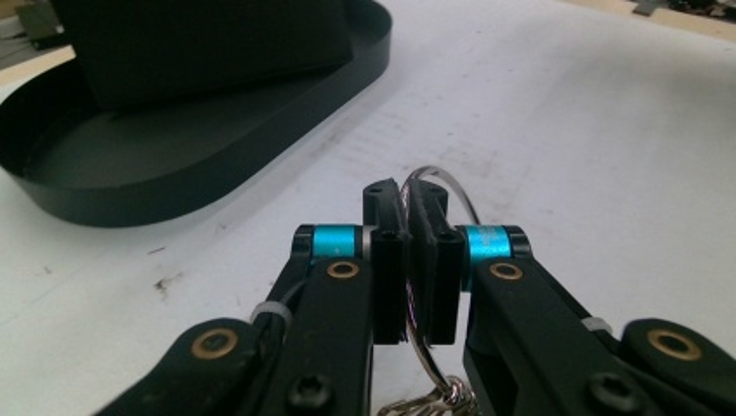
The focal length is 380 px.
Operator: Which one is closer to the lens, pixel [446, 311] or the black oval tray at [176, 184], in this image?
Robot: pixel [446, 311]
Operator: From where this photo was taken, how far away is pixel [99, 347]? A rough figure will do.
Robot: about 6 in
Operator: Which is nearer to the camera, would you say: pixel [23, 318] or pixel [424, 151]?
Robot: pixel [23, 318]
Operator: Report the depth difference of pixel [547, 259] with respect to pixel [677, 377]. A rough figure will do.
Robot: about 5 in
